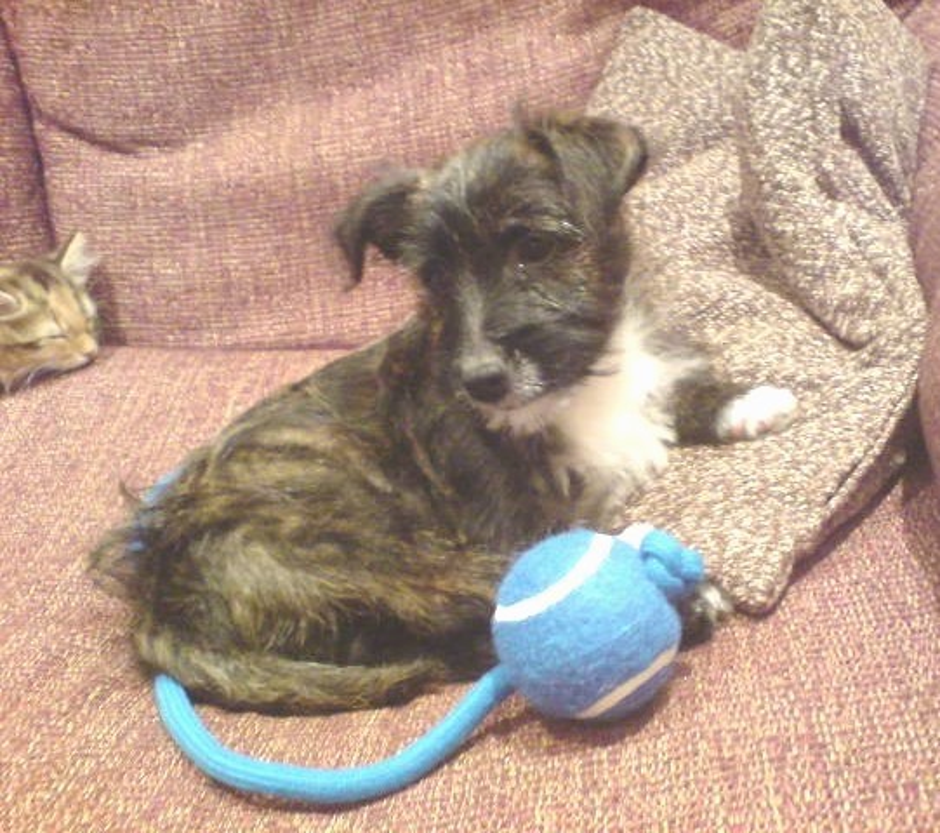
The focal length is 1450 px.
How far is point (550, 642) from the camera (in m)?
0.551
